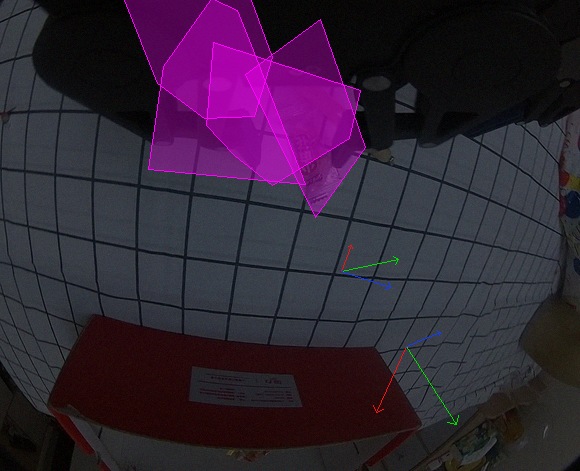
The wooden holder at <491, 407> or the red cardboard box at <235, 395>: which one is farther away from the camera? The wooden holder lies farther out.
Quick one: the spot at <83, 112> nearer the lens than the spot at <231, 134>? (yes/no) No
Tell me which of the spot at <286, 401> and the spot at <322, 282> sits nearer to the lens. The nearer one is the spot at <286, 401>.
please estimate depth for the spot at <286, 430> 13.5 cm, roughly.
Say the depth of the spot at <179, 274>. Its depth is about 18.3 cm.
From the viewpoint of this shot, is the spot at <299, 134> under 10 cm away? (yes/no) No
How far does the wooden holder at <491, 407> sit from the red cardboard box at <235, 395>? It comes to 71.1 cm.
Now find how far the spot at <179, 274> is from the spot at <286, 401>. Approximately 12.0 cm.
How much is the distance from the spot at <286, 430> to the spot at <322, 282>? The distance is about 11.6 cm.
